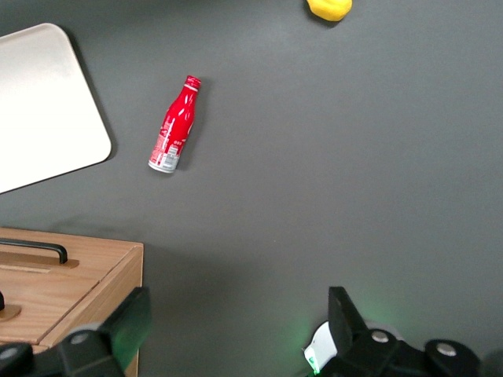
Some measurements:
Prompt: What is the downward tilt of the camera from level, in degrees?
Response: ~78°

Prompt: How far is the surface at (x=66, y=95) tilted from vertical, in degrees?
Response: ~89°

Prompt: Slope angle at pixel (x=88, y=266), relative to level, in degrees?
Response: ~88°

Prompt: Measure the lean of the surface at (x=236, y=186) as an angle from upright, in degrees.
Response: ~90°

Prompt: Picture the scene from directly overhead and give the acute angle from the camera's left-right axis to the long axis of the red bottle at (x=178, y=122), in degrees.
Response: ~67°

